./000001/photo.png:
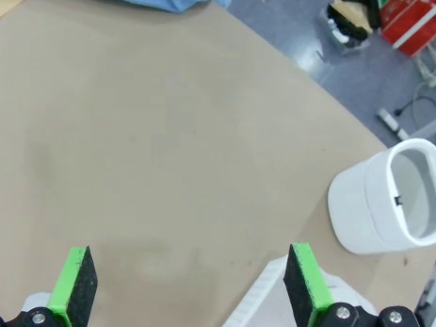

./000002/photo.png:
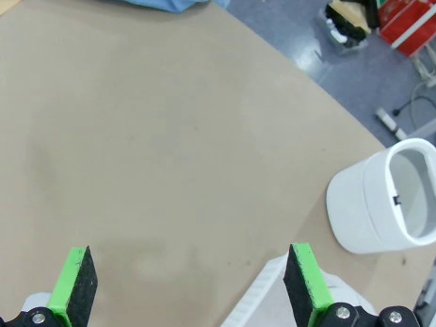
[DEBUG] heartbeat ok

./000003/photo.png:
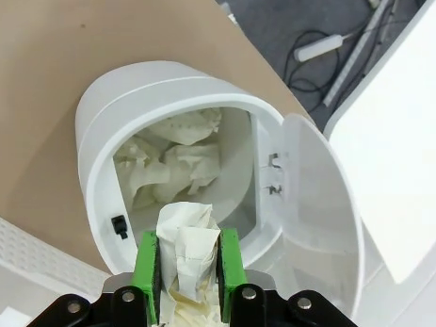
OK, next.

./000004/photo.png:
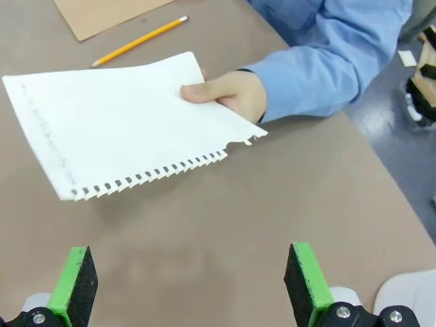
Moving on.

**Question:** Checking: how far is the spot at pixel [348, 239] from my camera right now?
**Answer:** 0.467 metres

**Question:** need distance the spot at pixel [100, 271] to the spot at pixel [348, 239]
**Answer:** 0.344 metres

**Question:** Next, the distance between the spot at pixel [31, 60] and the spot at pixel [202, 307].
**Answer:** 0.440 metres

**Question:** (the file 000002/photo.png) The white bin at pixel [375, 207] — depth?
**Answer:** 0.380 metres

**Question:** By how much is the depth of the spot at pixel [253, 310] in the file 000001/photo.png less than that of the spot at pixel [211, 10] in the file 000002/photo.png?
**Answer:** 0.187 metres

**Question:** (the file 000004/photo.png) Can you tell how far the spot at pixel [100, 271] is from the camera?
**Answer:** 0.391 metres

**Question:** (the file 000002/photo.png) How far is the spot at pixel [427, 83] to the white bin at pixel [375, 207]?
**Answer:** 2.038 metres

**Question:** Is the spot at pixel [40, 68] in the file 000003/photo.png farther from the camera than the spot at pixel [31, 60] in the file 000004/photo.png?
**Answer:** No

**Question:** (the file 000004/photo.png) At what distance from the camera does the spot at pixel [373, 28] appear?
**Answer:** 0.458 metres

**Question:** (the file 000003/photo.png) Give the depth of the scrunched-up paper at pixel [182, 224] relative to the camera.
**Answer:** 0.132 metres

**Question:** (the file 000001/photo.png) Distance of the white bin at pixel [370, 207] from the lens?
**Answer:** 0.387 metres

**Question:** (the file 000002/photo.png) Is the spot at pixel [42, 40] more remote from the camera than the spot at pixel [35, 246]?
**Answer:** Yes

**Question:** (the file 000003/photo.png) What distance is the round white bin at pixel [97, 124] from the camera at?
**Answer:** 0.188 metres

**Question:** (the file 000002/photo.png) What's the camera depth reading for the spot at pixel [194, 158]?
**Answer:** 0.456 metres

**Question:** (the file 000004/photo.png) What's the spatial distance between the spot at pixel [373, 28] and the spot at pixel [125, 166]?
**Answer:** 0.425 metres

